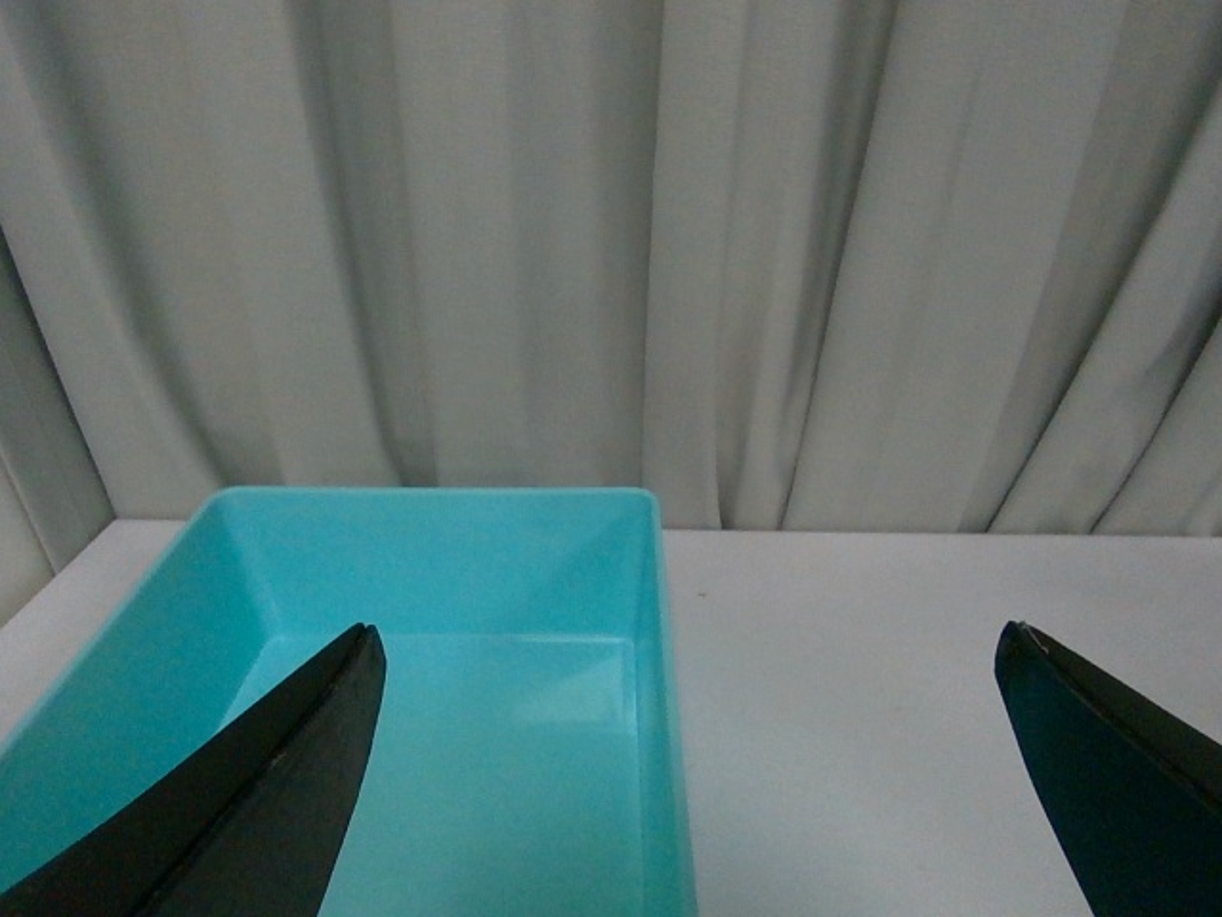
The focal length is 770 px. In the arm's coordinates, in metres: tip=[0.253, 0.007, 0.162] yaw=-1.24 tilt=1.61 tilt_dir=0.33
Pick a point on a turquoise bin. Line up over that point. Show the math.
Turquoise bin: pixel (524, 788)
Going straight down, the gripper lands: below the picture
Gap right in the picture ≈ -0.045 m
Gap up in the picture ≈ 0.176 m
Picture right, in the arm's axes = (cos(yaw), sin(yaw)) = (cos(-1.24), sin(-1.24)) = (0.325, -0.946)
Picture up, in the arm's axes = (-sin(yaw), cos(yaw)) = (0.946, 0.325)
Move = gap right × picture right + gap up × picture up = -0.045 × (0.325, -0.946) + 0.176 × (0.946, 0.325) = (0.152, 0.100) m
Goal = tip + move = (0.253, 0.007) + (0.152, 0.100) = (0.405, 0.107) m
Distance to move = √(0.152² + 0.100²) = 0.182 m
Lined up before the move (within 0.02 m)? 0.182 ≥ 0.02, so no
